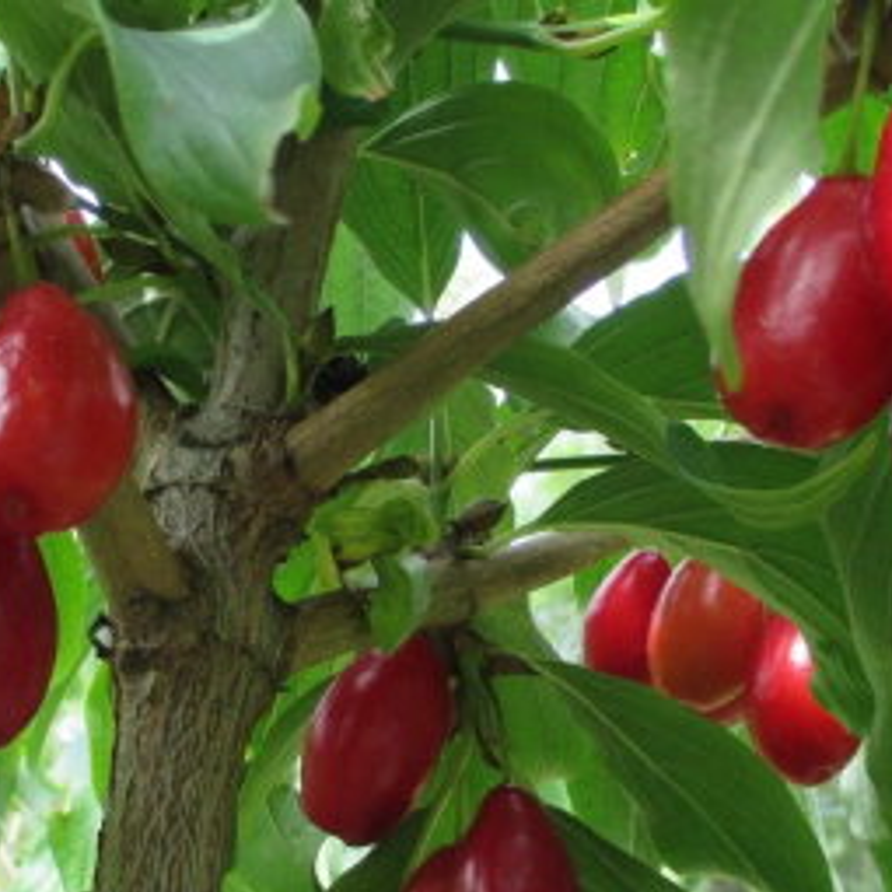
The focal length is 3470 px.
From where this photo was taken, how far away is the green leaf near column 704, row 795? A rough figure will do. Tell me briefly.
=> Roughly 42 centimeters from the viewpoint.
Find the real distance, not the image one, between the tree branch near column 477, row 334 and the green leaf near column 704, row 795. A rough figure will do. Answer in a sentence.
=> They're about 10 centimeters apart.
